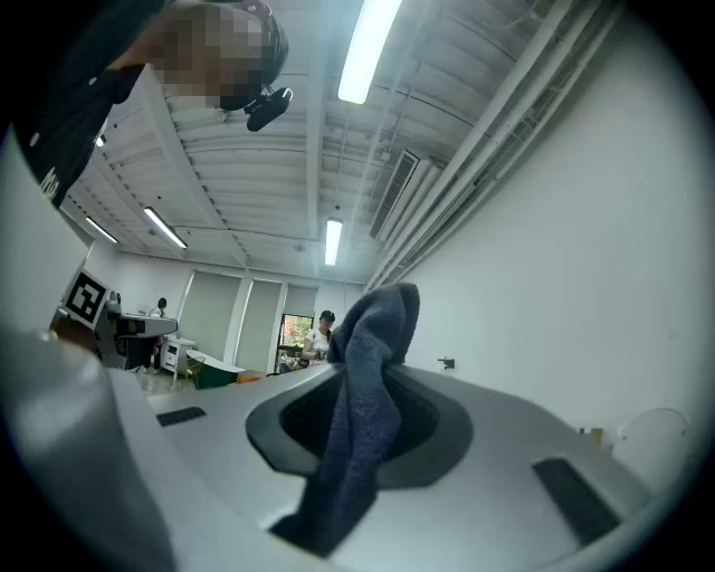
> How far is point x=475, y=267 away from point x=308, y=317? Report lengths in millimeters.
3313 millimeters
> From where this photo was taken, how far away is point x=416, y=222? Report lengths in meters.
1.715 meters
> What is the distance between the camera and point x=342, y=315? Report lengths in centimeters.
363.5 centimeters
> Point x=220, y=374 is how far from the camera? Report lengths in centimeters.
196.9 centimeters
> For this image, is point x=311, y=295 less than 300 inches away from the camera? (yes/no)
yes
